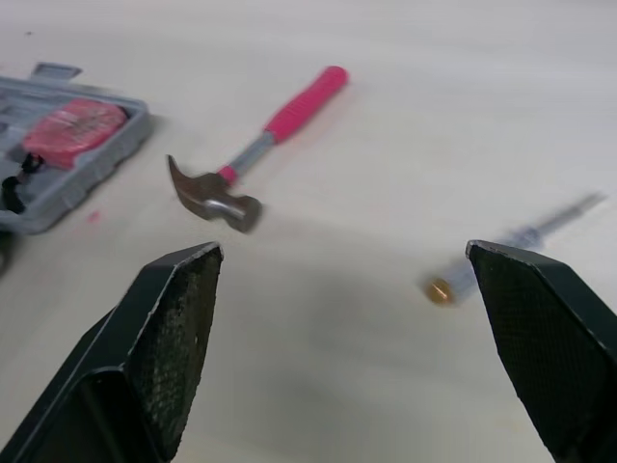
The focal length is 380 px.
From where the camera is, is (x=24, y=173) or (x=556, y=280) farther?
(x=24, y=173)

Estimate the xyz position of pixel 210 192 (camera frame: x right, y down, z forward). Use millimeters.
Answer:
(-53, -21, 213)

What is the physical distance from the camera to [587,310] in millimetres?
63

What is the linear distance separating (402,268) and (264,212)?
0.081m

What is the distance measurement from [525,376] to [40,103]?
0.339 m

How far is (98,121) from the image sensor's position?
0.823 ft

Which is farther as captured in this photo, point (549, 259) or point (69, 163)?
point (69, 163)

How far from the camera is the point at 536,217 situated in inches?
7.89

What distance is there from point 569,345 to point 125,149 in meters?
0.254

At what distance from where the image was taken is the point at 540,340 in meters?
0.071

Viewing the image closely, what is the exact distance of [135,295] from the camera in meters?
0.066

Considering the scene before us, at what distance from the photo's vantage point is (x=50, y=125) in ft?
0.815

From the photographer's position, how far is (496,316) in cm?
8.8

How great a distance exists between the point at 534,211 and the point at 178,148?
21.8 cm

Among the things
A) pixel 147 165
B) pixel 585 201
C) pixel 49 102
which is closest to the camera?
pixel 585 201

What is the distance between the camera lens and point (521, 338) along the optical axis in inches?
3.04

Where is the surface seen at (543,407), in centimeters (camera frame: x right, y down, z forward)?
(4.5, 3.3, 7.0)

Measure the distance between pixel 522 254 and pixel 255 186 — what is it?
0.167 metres

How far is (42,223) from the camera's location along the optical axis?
20.3cm

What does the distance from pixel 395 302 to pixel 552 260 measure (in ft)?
0.309

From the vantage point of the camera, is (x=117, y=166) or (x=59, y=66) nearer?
(x=117, y=166)

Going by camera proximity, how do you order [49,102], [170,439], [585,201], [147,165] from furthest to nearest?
[49,102] > [147,165] > [585,201] > [170,439]

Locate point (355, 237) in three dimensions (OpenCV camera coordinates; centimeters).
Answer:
(2.5, 0.4, 19.6)
